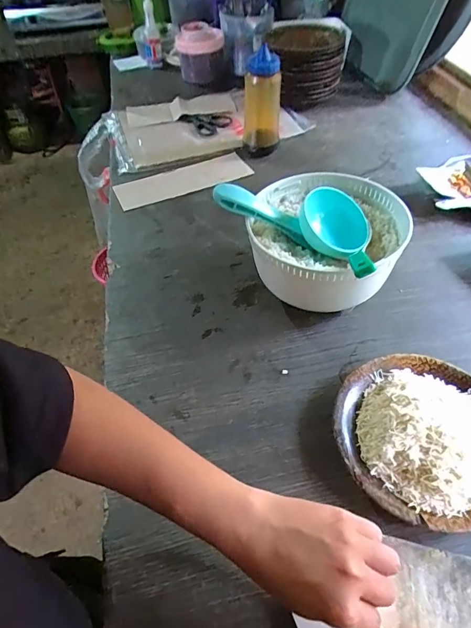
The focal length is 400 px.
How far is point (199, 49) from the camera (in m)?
1.03
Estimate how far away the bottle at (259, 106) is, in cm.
79.1
